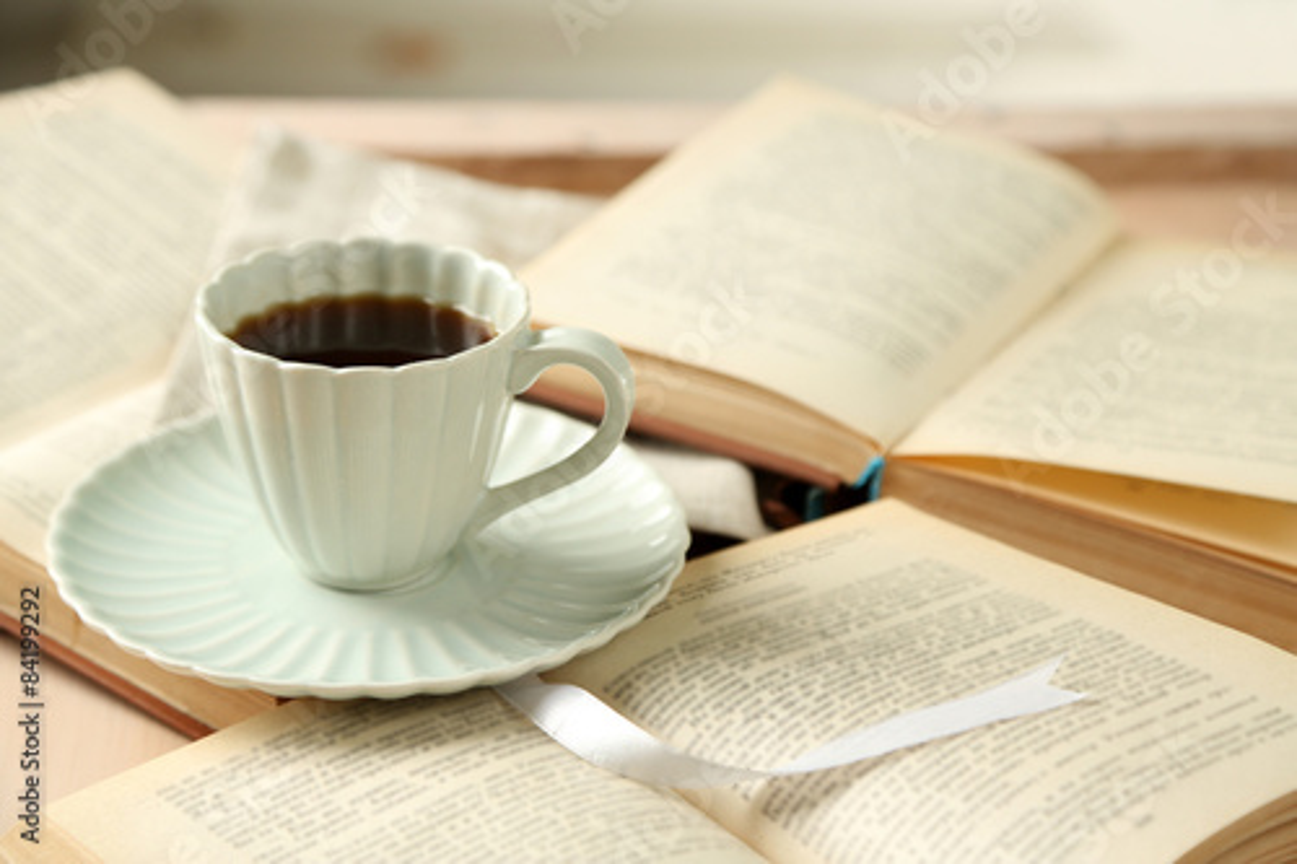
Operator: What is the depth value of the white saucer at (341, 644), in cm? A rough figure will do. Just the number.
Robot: 50
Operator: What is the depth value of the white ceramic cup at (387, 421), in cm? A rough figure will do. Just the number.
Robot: 49
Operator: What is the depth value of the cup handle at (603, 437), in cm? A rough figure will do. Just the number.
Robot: 53
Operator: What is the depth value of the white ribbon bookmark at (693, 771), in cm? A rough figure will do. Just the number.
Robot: 47
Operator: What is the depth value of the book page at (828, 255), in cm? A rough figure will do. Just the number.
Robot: 65
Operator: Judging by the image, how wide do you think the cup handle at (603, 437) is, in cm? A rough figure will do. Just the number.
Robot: 3
